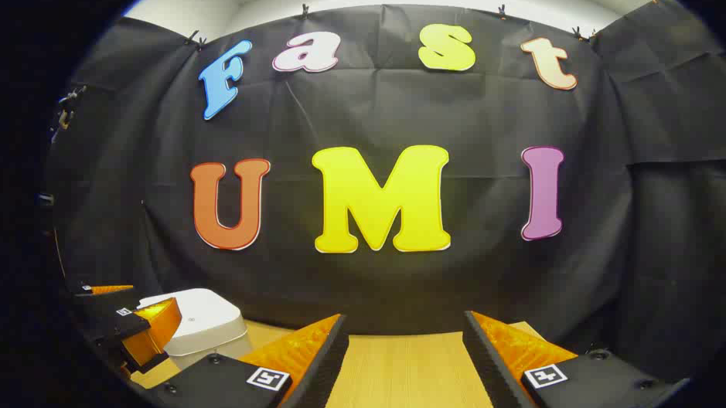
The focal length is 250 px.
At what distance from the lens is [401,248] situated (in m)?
0.642

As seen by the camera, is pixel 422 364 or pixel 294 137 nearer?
pixel 422 364

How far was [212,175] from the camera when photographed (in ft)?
2.396

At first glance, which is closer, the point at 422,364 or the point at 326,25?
the point at 422,364

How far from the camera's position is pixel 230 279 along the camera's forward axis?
2.345 feet

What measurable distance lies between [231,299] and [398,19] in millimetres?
1301

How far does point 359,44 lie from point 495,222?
809 mm

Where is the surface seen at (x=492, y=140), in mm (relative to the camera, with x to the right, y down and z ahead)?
(372, -217, 638)

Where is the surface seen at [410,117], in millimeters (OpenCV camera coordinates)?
(128, -286, 670)

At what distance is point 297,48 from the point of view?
72.2 cm

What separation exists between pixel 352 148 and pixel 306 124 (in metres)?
0.173

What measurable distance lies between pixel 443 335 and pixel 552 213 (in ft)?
1.839

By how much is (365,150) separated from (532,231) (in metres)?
0.558

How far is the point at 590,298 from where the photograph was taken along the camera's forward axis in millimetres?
573

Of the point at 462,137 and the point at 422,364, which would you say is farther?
the point at 462,137

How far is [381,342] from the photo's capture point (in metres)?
0.656

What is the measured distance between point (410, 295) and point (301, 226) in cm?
37.7

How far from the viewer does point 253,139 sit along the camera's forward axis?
717mm

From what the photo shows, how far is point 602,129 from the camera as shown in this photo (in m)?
0.570

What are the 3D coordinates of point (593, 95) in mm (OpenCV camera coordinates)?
(892, -520, 576)

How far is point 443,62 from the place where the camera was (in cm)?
67.7
